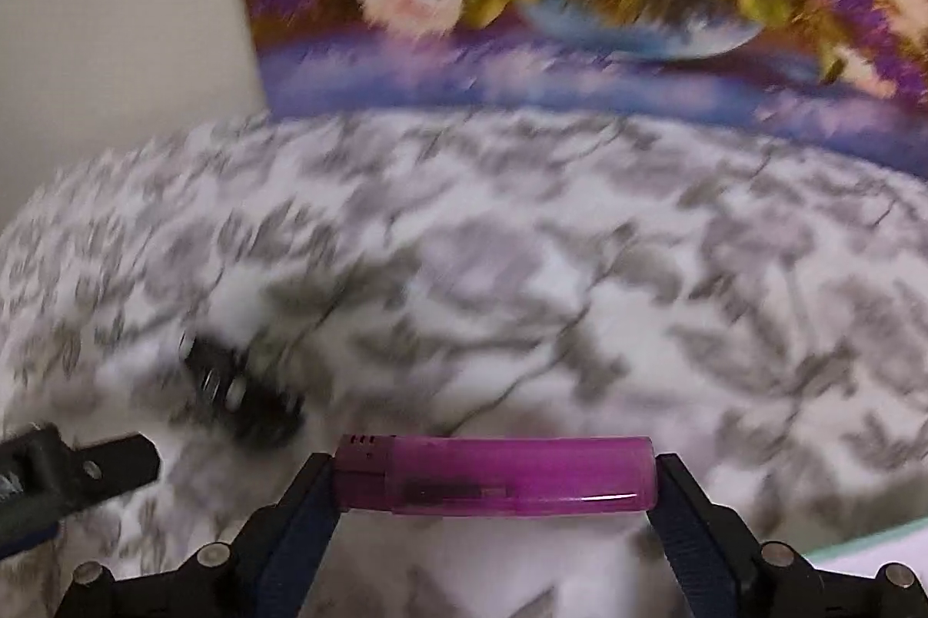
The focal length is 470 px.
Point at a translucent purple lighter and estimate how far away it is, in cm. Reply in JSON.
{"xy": [404, 474], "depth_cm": 10.8}
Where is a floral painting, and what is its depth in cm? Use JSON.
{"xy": [831, 34], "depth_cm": 21.1}
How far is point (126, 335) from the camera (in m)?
0.229
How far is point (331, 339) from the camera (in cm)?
20.9
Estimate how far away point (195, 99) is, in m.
0.391
